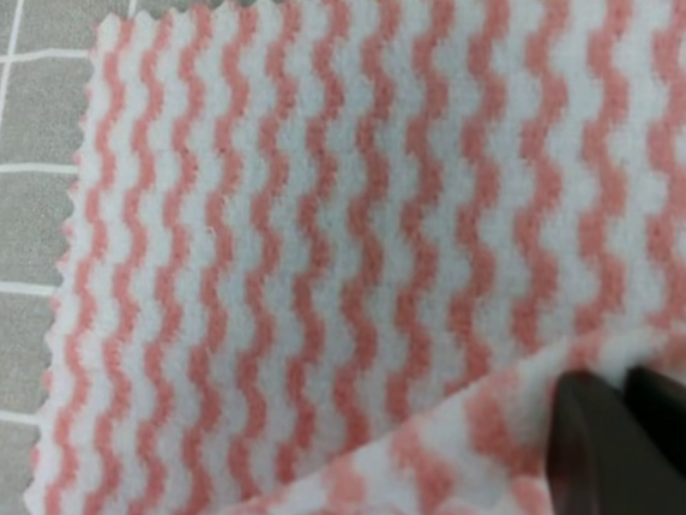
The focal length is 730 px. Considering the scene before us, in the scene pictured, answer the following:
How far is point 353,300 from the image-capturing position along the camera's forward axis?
0.615 ft

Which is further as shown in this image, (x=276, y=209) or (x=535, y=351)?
(x=276, y=209)

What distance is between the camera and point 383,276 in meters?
0.19

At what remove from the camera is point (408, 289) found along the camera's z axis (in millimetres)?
184

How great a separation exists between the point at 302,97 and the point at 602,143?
80 millimetres

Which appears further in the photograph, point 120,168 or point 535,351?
point 120,168

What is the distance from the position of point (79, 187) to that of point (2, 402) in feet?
0.23

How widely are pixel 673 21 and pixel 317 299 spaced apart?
0.355 feet

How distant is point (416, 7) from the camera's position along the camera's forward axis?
0.20 m

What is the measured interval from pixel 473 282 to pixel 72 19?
0.16 m

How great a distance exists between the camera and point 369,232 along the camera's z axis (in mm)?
190

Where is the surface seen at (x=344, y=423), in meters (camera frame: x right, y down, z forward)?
(0.000, 0.041, 0.182)

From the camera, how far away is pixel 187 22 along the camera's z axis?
0.22m

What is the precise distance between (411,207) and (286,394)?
0.191ft

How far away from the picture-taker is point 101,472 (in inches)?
7.94

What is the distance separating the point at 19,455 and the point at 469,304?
0.456 ft

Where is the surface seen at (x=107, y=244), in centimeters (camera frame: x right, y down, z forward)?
(-7.0, -0.4, 21.6)

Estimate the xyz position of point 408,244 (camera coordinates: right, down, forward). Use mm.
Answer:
(17, -3, 186)

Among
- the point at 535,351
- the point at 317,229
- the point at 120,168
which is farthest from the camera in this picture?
the point at 120,168

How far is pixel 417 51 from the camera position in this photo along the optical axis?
0.20 m

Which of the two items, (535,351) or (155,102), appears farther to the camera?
(155,102)

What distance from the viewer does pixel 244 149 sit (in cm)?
20.7

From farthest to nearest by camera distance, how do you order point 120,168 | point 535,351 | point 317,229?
point 120,168 > point 317,229 > point 535,351
